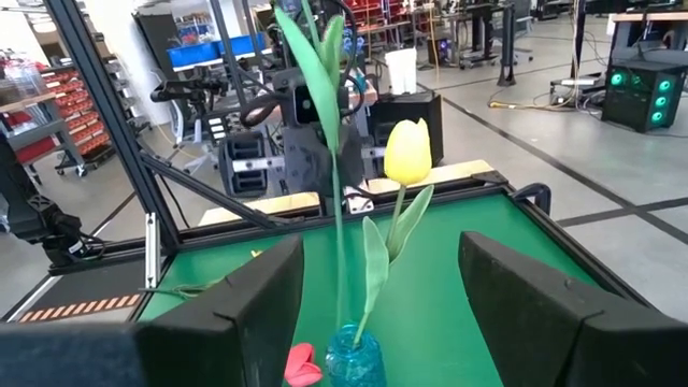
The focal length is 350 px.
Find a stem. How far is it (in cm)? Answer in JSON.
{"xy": [359, 331], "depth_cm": 31.2}
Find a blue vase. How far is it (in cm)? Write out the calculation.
Location: (355, 364)
Endpoints: (326, 355), (381, 355)
Size in the image = 381 − 326 = 55 px
True size ≈ 5.1 cm
Depth = focal length × true size / size in the image = 350 × 5.1 / 55 = 32.5 cm
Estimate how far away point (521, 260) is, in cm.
8.1
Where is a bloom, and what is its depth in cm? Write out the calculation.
Location: (406, 154)
Endpoints: (404, 121), (409, 185)
Size in the image = √((409 − 404)² + (185 − 121)²) = 64 px
True size ≈ 4.6 cm
Depth = focal length × true size / size in the image = 350 × 4.6 / 64 = 25.2 cm
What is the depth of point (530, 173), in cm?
242.5
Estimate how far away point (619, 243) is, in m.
1.685
